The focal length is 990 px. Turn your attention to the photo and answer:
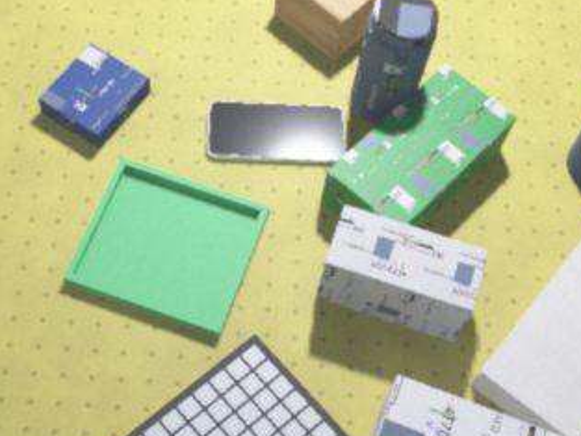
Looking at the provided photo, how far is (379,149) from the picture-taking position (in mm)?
975

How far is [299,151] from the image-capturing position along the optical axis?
3.369 feet

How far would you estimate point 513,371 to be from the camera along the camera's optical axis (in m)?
0.90

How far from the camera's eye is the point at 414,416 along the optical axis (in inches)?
32.96

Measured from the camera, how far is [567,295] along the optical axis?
943mm

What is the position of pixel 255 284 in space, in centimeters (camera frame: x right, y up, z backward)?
(-3.5, -6.5, -96.0)

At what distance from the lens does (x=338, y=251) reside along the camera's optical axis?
898 millimetres

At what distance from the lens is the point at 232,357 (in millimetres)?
908

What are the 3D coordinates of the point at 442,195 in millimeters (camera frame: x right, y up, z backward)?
(148, 21, -980)

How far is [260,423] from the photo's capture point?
877mm

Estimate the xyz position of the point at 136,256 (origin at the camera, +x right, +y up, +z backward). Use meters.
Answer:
(-0.150, -0.038, -0.959)

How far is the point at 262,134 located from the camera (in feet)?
3.39
